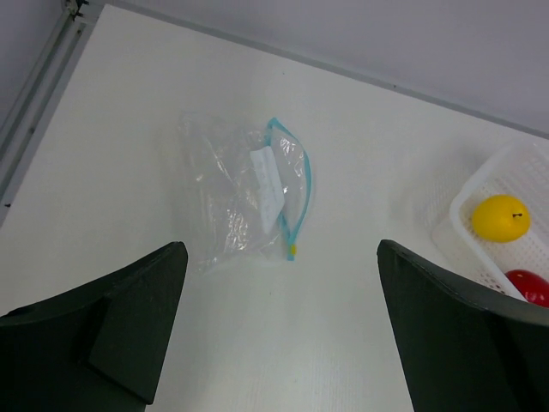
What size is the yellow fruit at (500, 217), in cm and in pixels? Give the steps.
Real span ≈ 7.7 cm
Edge pixels: (500, 195), (500, 242)
Span in pixels = 242 − 195 = 47 px
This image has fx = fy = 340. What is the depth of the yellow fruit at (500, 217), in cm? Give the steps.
Distance from the camera = focal length × real span ÷ span in pixels = 340 × 7.7 ÷ 47 = 55.7 cm
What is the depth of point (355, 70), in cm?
66.1
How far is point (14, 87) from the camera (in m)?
0.484
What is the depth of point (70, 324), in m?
0.069
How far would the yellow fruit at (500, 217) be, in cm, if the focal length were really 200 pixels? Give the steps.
Distance from the camera = focal length × real span ÷ span in pixels = 200 × 7.7 ÷ 47 = 32.8 cm
